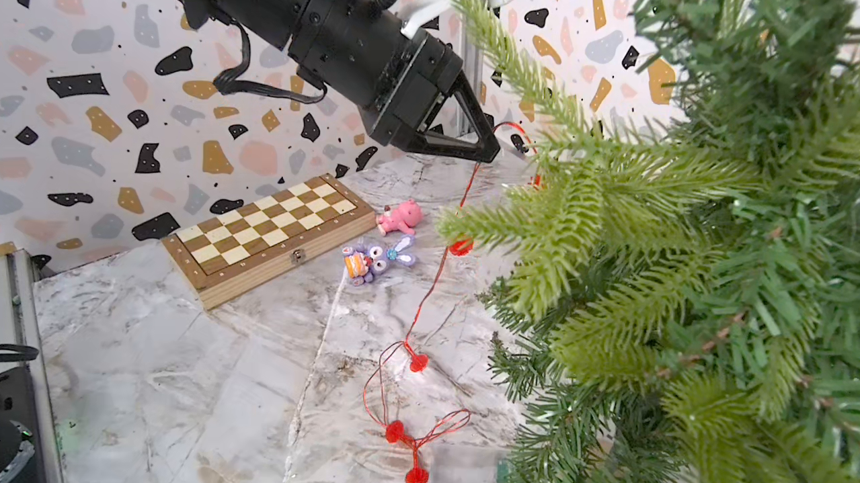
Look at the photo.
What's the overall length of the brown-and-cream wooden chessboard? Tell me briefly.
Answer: close to 233mm
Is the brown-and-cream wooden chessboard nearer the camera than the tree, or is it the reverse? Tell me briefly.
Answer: The tree, by the look of it.
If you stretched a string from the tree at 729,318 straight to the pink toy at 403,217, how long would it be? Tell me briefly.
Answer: Around 528mm, point to point.
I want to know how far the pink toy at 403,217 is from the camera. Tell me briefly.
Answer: Depth: 637mm.
